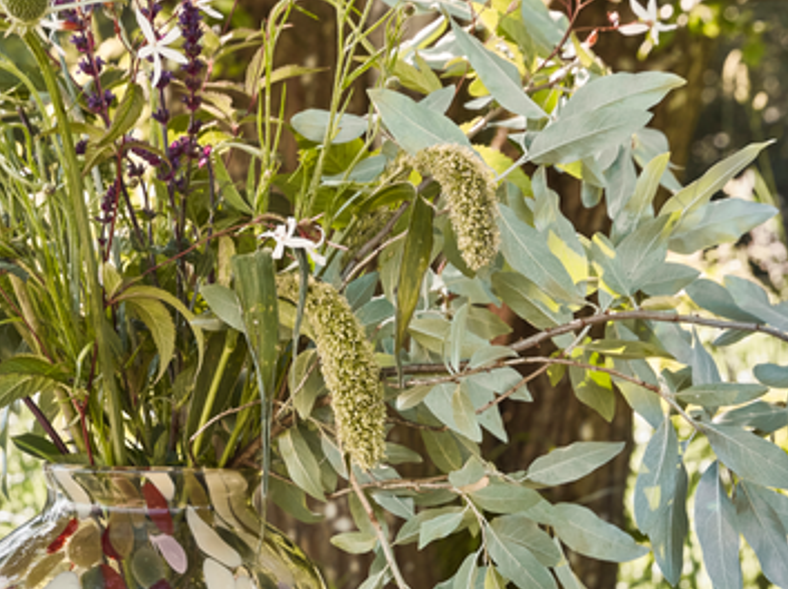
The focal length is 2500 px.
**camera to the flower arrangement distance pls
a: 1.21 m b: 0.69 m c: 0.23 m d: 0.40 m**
a

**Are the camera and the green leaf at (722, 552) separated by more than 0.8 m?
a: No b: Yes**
b

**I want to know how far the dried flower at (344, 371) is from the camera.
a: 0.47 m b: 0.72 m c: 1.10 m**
c

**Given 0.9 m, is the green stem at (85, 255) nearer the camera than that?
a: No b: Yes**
a

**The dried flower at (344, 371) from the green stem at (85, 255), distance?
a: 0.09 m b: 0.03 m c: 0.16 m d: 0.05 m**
c

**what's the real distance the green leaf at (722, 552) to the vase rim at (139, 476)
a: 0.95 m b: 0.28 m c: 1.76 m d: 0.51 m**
b

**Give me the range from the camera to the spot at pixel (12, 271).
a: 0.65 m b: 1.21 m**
b

